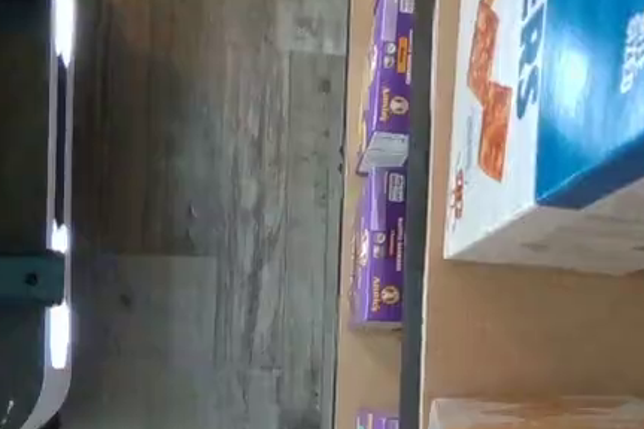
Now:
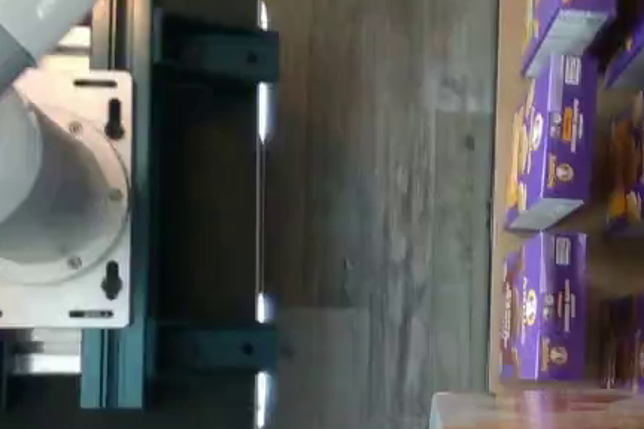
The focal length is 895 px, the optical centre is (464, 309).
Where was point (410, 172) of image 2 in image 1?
[262, 113]
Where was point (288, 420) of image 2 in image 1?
[128, 373]
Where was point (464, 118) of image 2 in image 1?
[320, 60]
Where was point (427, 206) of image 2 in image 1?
[279, 150]
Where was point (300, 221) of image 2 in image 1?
[141, 162]
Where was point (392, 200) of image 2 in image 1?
[242, 143]
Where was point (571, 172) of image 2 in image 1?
[406, 104]
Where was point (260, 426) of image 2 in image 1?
[56, 367]
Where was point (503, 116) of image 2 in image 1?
[355, 55]
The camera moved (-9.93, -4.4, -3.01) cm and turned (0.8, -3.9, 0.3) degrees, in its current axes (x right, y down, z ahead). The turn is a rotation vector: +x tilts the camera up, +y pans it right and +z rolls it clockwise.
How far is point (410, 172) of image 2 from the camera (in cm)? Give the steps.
Match in image 1: (262, 113)
Lens distortion: small
With the camera's turn undone = (262, 113) rotated by (-0.8, 3.9, -0.3) degrees = (325, 129)
Shift in x = 325 - 410 = -85 px
Pixels from centre = 325 - 464 = -139 px
Depth = (focal length * move right - pixels from centre * move ahead) / shift = (895 * (-9.93) - (-139) * (-3.01)) / (-85) = (-8887.35 - 418.39) / (-85) = -9305.74 / (-85) = 109.5 cm
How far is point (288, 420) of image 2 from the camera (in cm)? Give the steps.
Match in image 1: (128, 373)
Lens distortion: small
With the camera's turn undone = (128, 373) rotated by (-0.8, 3.9, -0.3) degrees = (196, 386)
Shift in x = 196 - 288 = -92 px
Pixels from centre = 196 - 464 = -268 px
Depth = (focal length * move right - pixels from centre * move ahead) / shift = (895 * (-9.93) - (-268) * (-3.01)) / (-92) = (-8887.35 - 806.68) / (-92) = -9694.03 / (-92) = 105.4 cm
